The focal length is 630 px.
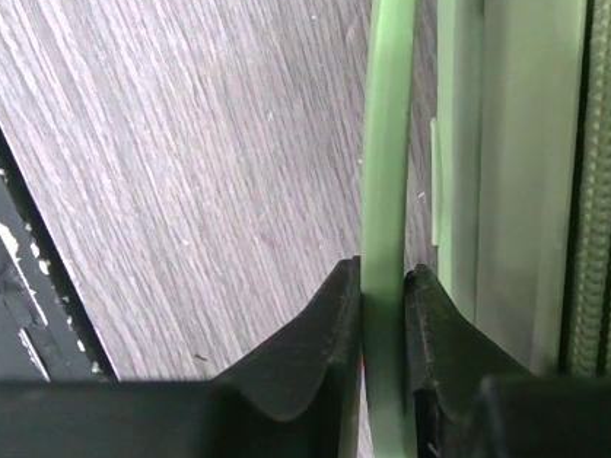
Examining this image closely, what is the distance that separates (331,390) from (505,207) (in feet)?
0.164

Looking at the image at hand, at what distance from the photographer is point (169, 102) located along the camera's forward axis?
0.661 ft

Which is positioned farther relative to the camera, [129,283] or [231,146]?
[129,283]

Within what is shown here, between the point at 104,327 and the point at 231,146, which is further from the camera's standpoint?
the point at 104,327

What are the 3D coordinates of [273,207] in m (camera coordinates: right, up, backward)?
(-0.010, 0.007, -0.216)

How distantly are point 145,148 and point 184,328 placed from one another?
0.228 ft

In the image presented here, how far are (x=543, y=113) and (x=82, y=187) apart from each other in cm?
16.4

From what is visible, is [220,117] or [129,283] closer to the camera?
[220,117]

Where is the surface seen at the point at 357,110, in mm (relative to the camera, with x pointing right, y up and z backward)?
(17, 38, -200)

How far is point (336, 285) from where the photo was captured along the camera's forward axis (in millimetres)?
125

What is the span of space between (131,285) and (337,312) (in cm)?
13.9

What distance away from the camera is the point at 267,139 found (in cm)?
20.5

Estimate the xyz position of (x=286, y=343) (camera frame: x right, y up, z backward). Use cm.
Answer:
(-0.2, -1.7, -9.5)

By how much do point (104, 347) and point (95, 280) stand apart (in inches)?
1.12

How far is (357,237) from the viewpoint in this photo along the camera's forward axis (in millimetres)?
220

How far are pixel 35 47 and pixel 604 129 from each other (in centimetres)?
17.2

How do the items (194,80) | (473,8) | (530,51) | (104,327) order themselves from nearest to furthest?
(530,51) < (473,8) < (194,80) < (104,327)

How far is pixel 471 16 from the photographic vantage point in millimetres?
115

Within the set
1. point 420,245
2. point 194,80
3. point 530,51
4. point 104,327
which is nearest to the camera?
point 530,51

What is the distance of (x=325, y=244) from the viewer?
222 mm

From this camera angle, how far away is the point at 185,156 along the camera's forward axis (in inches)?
8.24

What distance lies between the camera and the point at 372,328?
0.120 meters

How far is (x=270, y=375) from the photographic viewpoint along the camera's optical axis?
8.3cm
